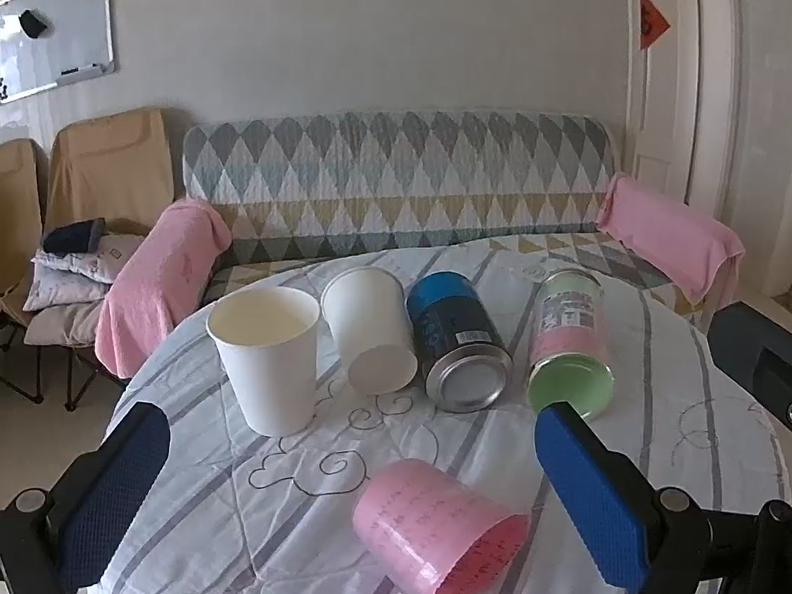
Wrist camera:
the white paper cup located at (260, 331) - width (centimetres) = 6
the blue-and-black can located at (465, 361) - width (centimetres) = 6
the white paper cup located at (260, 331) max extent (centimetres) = 10
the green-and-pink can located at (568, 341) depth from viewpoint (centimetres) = 27
